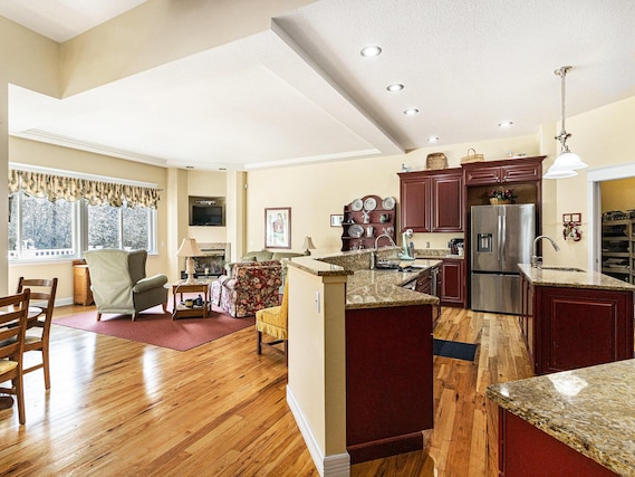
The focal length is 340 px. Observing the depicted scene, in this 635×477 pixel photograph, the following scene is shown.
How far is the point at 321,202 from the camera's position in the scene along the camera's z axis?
7394 mm

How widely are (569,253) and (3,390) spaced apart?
6410 mm

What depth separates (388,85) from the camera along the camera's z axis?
360 cm

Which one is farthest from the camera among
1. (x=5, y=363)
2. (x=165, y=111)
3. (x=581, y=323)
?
(x=165, y=111)

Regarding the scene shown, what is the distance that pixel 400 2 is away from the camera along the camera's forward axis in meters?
2.31

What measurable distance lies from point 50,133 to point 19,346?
15.4 feet

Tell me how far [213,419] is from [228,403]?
0.22 m

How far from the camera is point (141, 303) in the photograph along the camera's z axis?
16.3 feet

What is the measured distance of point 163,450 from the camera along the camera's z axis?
203cm

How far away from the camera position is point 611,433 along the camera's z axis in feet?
2.14

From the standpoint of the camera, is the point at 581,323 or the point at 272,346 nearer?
the point at 581,323

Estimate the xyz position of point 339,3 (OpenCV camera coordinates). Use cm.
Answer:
(15, -160, 231)

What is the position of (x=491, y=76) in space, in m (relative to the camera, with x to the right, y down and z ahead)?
(1.76, -1.63, 3.40)

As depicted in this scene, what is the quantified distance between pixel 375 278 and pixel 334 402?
1308 millimetres

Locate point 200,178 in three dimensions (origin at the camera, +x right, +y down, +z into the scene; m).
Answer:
(-2.87, -1.48, 8.30)

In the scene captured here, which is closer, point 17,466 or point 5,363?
point 17,466

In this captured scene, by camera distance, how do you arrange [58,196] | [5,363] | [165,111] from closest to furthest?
1. [5,363]
2. [165,111]
3. [58,196]

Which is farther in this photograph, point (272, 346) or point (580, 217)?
point (580, 217)

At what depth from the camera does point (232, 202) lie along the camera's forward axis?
8252 mm

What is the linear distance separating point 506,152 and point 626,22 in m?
3.15

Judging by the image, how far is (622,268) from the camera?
541cm

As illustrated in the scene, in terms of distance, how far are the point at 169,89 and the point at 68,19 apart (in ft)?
3.09

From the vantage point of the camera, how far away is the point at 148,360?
3.43m
